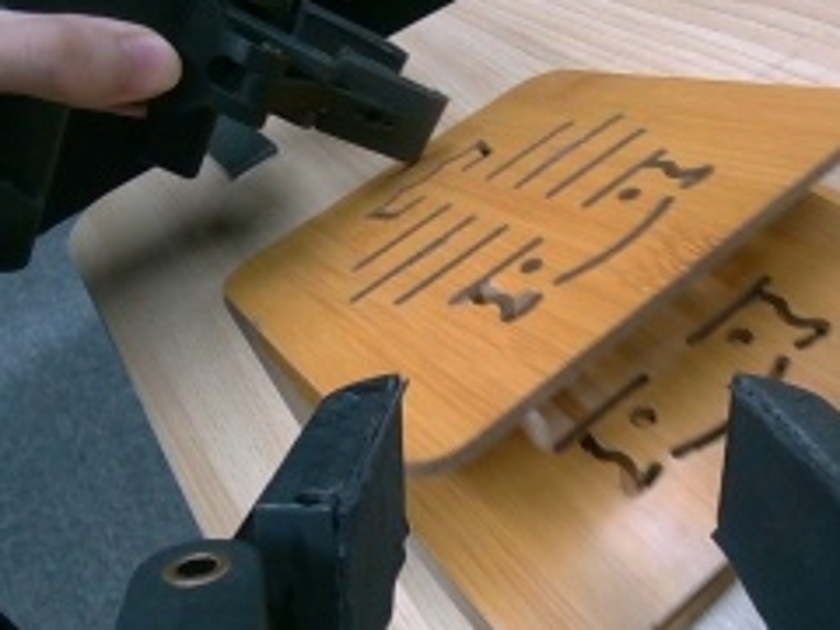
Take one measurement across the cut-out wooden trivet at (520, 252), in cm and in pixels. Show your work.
Actual size ≈ 13.9 cm
Edge pixels: (310, 393), (773, 84)
Size in the image = √((773 - 310)² + (393 - 84)²) = 557 px
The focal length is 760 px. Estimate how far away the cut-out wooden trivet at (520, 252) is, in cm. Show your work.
Distance from the camera = focal length × actual size / size in the image = 760 × 13.9 / 557 = 19.0 cm
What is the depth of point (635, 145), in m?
0.200
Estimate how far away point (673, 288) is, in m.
0.152
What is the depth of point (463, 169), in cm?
23.3
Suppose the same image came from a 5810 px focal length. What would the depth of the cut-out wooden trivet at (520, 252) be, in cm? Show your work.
Distance from the camera = focal length × actual size / size in the image = 5810 × 13.9 / 557 = 145.0 cm
